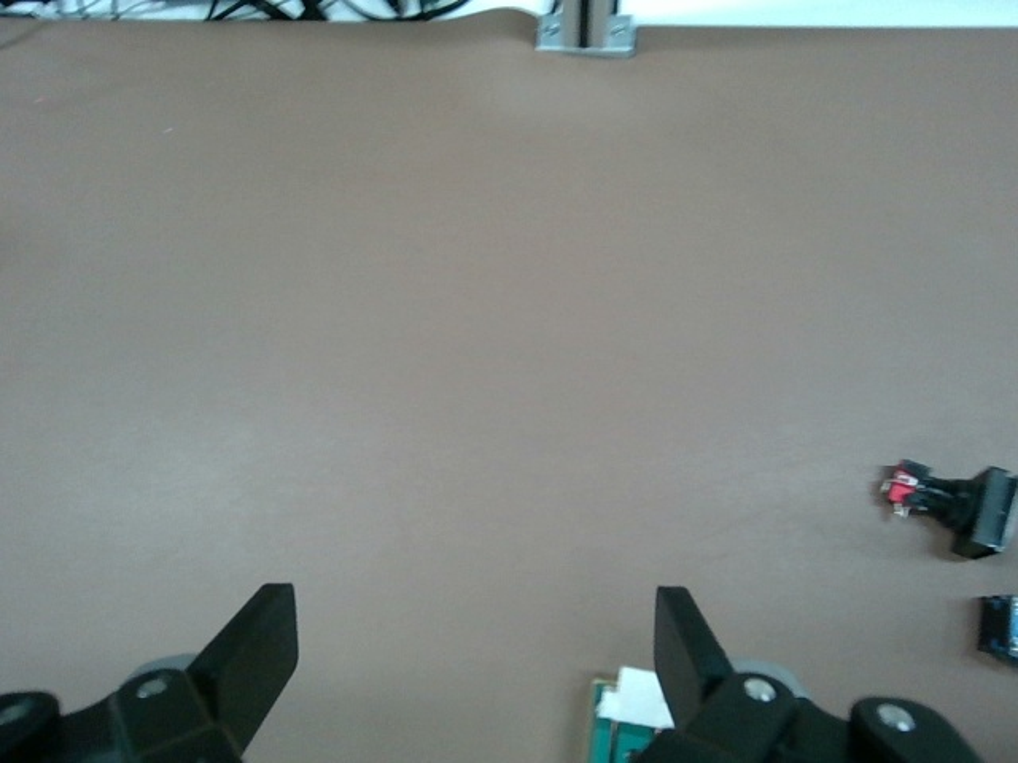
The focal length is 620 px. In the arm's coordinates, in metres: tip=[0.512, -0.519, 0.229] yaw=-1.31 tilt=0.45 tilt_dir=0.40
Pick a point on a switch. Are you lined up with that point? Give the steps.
Switch: pixel (633, 712)
Where the gripper would land: (526, 618)
Gap right in the image ≈ 0.058 m
Gap up in the image ≈ -0.047 m
Image right, in the arm's axes = (cos(yaw), sin(yaw)) = (cos(-1.31), sin(-1.31)) = (0.258, -0.966)
Image up, in the arm's axes = (-sin(yaw), cos(yaw)) = (0.966, 0.258)
Move = gap right × image right + gap up × image up = 0.058 × (0.258, -0.966) + (-0.047) × (0.966, 0.258) = (-0.030, -0.068) m
Target = tip + move = (0.512, -0.519) + (-0.030, -0.068) = (0.482, -0.587) m
Length of the move = √((-0.030)² + (-0.068)²) = 0.074 m
Lined up (within 0.02 m)? 0.074 ≥ 0.02, so no
